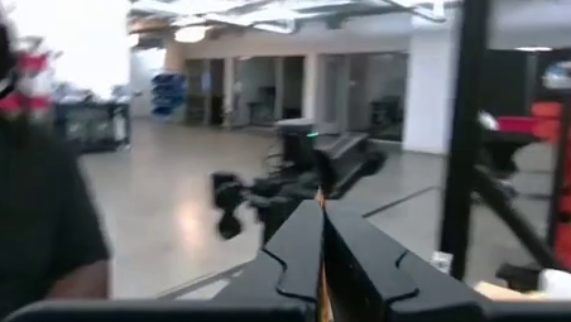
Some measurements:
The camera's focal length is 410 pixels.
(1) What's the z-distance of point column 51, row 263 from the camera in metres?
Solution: 0.65
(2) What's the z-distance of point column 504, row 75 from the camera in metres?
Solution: 4.00
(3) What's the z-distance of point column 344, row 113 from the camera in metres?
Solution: 5.33
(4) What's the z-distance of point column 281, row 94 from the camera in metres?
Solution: 5.38
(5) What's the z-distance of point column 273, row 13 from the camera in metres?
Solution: 5.18
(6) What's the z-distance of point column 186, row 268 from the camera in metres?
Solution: 2.62
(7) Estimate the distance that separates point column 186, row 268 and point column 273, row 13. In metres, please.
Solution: 3.67
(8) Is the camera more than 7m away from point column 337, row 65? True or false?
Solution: false
